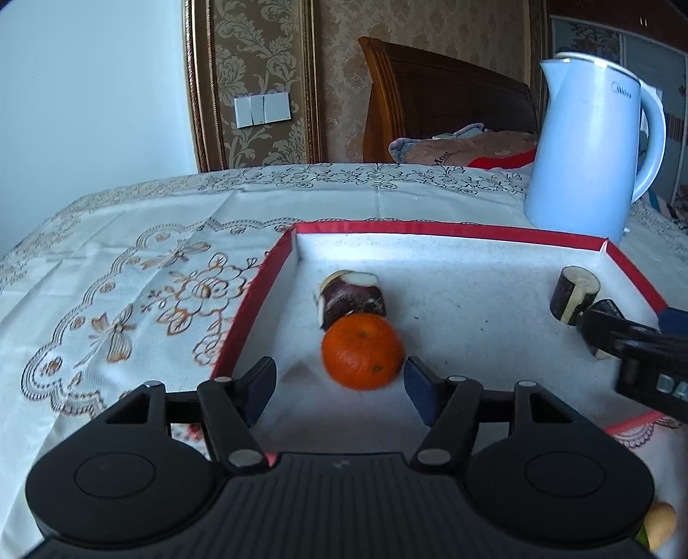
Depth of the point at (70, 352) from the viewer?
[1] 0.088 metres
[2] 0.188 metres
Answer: 2
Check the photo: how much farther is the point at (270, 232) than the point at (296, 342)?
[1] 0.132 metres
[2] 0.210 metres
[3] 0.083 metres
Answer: 1
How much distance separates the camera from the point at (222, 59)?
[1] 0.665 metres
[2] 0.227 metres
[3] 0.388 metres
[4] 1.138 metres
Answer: 1
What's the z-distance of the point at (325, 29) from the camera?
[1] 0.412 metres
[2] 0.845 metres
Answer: 2
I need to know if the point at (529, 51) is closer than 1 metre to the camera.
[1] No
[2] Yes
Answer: 1
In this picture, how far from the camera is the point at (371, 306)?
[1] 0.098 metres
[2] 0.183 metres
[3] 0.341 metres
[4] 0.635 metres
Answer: 2
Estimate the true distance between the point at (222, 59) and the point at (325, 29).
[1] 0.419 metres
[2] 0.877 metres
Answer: 1
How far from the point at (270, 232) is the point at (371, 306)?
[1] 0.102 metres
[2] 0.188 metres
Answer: 2
